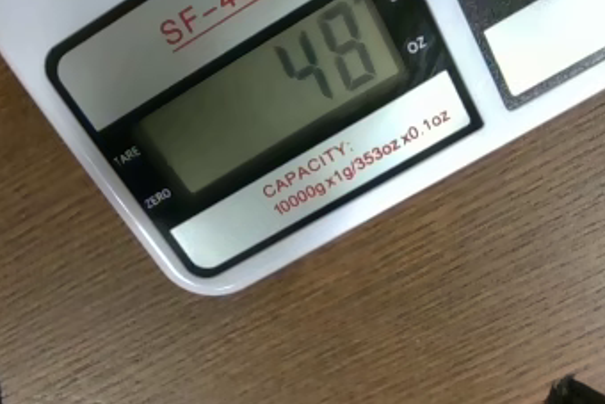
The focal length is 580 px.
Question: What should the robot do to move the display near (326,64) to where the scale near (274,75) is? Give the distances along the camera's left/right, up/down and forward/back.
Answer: 1.0 centimetres left, 0.2 centimetres down and 0.0 centimetres forward

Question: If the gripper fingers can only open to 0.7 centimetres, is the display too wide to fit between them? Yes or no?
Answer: yes

